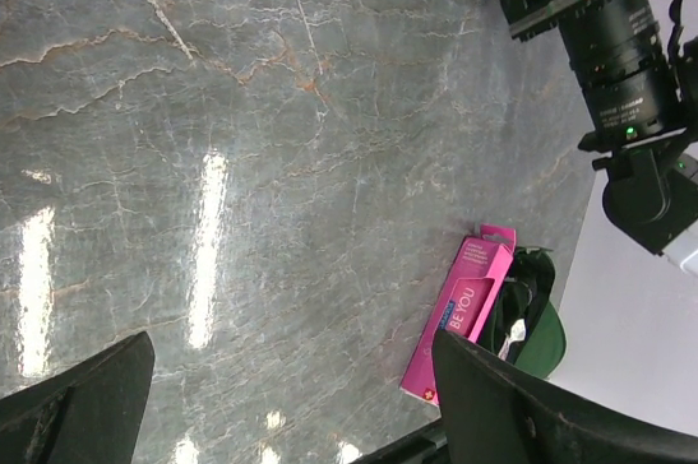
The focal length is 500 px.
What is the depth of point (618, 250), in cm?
74.1
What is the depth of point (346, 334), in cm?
38.6
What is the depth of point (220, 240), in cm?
27.7
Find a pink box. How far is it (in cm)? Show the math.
Pixel: (477, 272)
Edge pixels: (438, 301), (484, 321)
Span in pixels = √((484 − 438)² + (321 − 301)²) = 50 px
Physical span ≈ 4.6 cm
Distance from the camera = focal length × physical span / span in pixels = 500 × 4.6 / 50 = 46.0 cm
